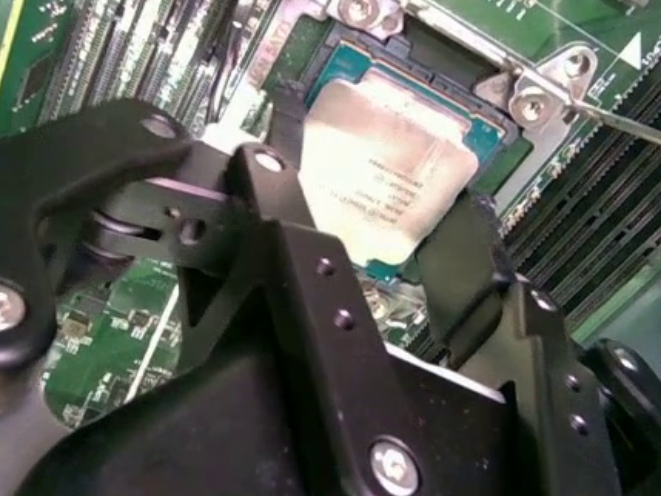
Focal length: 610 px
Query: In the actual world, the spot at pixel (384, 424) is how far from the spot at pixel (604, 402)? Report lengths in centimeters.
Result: 6.0 centimeters
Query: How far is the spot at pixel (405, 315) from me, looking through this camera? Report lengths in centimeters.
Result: 18.0 centimeters
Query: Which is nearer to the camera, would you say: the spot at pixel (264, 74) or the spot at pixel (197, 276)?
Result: the spot at pixel (197, 276)
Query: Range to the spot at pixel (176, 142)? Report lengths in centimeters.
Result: 10.1 centimeters
